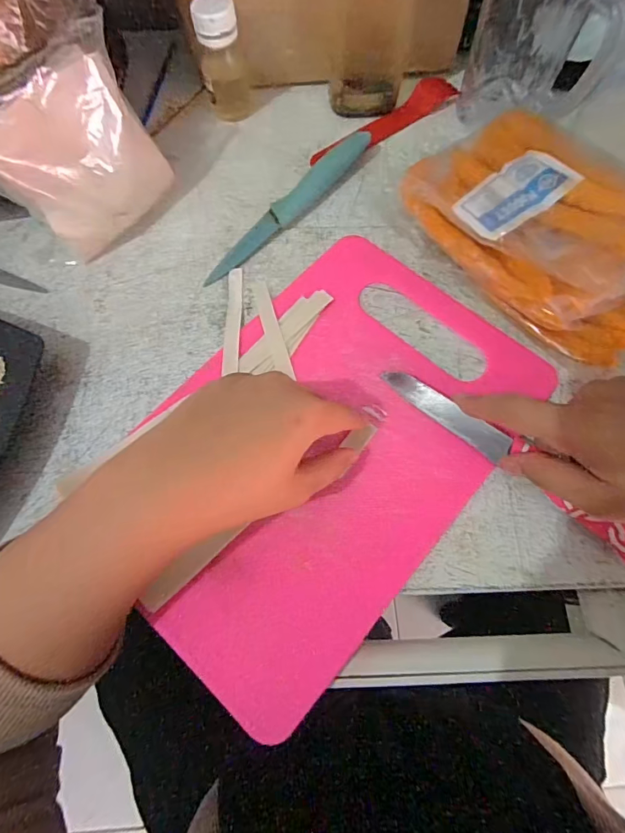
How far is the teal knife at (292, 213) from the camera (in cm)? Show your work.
Edge pixels: (210, 285), (369, 132)
Physical size across the view ≈ 17.4 cm
Size in pixels = √((369 − 210)² + (285 − 132)²) = 221 px
Focal length ≈ 430 px
Distance = focal length × physical size / size in pixels = 430 × 17.4 / 221 = 33.9 cm
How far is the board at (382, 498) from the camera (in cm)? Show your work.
Edge pixels: (454, 298), (180, 659)
Physical size across the view ≈ 29.7 cm
Size in pixels = √((454 − 180)² + (659 − 298)²) = 453 px
Distance = focal length × physical size / size in pixels = 430 × 29.7 / 453 = 28.2 cm
